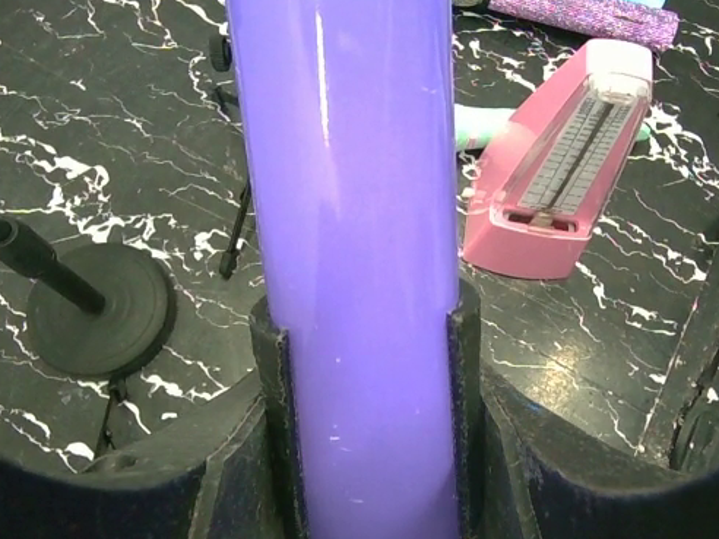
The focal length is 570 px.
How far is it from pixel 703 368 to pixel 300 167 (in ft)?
1.59

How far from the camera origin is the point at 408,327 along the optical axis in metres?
0.09

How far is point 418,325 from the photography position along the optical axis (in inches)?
3.74

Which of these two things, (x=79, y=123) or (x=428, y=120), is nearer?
(x=428, y=120)

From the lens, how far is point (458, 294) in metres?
0.10

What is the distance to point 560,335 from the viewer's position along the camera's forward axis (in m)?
0.46

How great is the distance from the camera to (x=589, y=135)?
343mm

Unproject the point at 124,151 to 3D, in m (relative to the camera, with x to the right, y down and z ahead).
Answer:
(-0.203, -0.102, 0.509)

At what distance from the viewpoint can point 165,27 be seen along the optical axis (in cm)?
55.8

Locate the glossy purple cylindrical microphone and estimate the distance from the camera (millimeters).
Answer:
[355, 154], 86 millimeters

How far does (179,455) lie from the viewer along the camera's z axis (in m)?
0.08

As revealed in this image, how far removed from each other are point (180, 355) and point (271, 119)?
39.0cm

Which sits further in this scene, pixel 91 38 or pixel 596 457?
pixel 91 38

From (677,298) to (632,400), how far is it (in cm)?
10.3

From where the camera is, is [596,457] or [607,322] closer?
[596,457]

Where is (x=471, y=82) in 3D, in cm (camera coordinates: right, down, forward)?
(10.8, -17.9, 54.9)

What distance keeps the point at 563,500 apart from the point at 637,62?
31.8 centimetres

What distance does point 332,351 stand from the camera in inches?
3.74
